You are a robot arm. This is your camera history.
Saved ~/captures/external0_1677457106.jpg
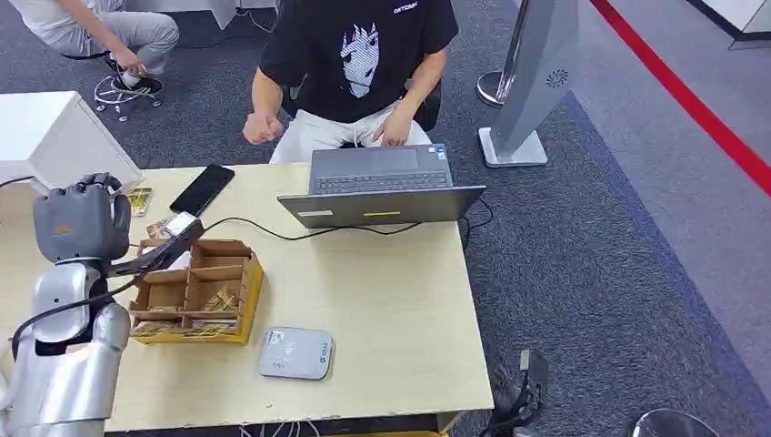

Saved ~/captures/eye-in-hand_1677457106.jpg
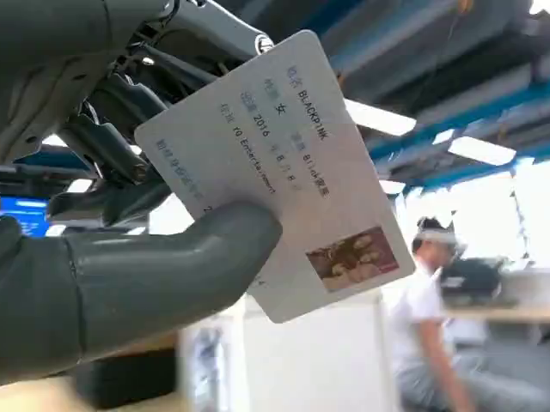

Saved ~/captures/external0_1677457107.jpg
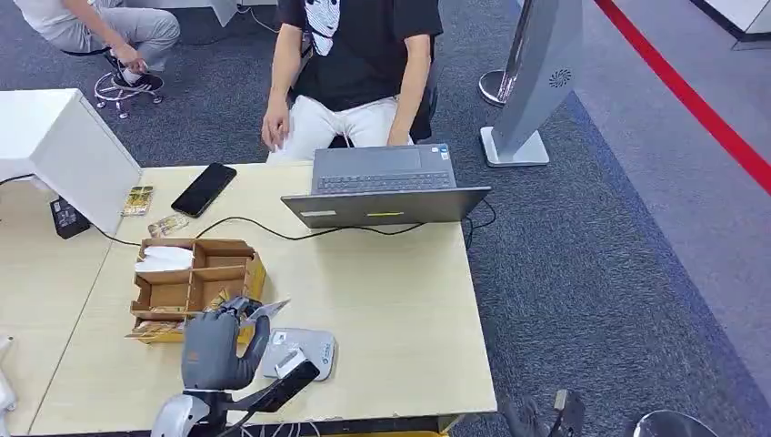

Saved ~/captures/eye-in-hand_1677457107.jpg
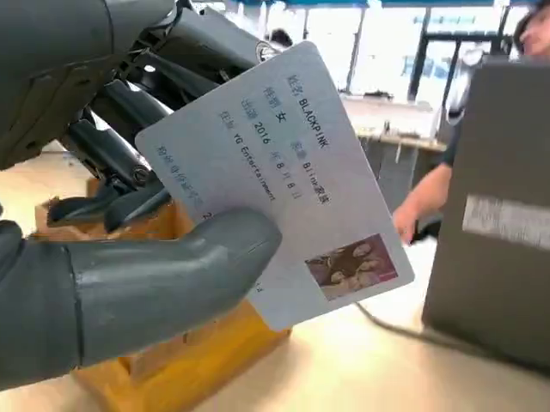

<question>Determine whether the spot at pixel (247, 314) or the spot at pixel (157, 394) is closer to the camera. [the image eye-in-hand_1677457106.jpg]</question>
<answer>The spot at pixel (247, 314)</answer>
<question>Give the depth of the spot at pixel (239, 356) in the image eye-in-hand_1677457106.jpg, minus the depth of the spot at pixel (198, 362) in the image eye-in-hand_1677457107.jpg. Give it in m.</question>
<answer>0.075 m</answer>
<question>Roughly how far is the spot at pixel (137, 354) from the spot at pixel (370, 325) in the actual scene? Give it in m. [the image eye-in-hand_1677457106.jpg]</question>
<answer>0.668 m</answer>
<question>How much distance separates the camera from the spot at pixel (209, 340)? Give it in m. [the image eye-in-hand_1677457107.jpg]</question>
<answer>0.259 m</answer>
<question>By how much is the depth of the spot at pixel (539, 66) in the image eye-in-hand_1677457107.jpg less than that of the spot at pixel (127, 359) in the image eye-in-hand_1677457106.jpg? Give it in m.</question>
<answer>0.595 m</answer>
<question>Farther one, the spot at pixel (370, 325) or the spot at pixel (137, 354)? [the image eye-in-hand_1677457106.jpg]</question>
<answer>The spot at pixel (137, 354)</answer>
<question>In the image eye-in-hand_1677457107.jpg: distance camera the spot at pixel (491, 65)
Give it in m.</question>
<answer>0.282 m</answer>
